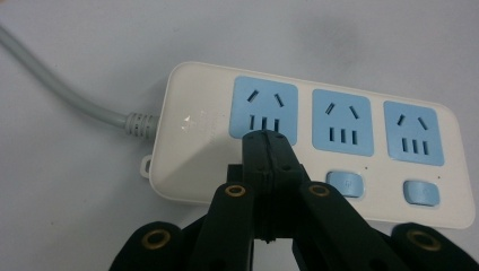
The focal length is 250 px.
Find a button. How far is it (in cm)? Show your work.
Pixel: (421, 191)
Edges: (421, 181), (421, 204)
Size in pixels = 204 - 181 = 23 px
Actual size ≈ 1.2 cm
Depth = focal length · actual size / size in pixels = 250 · 1.2 / 23 = 13.0 cm
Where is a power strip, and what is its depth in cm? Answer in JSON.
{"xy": [376, 142], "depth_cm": 12.9}
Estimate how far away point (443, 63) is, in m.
0.193
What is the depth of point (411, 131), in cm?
13.4
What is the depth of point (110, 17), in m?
0.160
